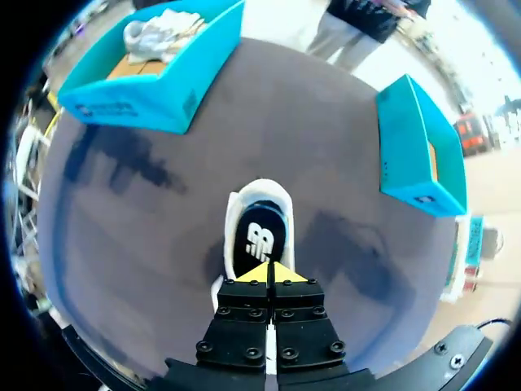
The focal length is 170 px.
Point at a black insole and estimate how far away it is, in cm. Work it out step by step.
Pixel: (261, 227)
Edge pixels: (235, 237), (285, 241)
Apparent size = sqrt((285 - 235)**2 + (241 - 237)**2) = 50 px
Real size ~ 5.5 cm
Depth = focal length * real size / apparent size = 170 * 5.5 / 50 = 18.7 cm
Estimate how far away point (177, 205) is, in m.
0.244
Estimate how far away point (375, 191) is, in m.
0.326
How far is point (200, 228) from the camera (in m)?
0.249
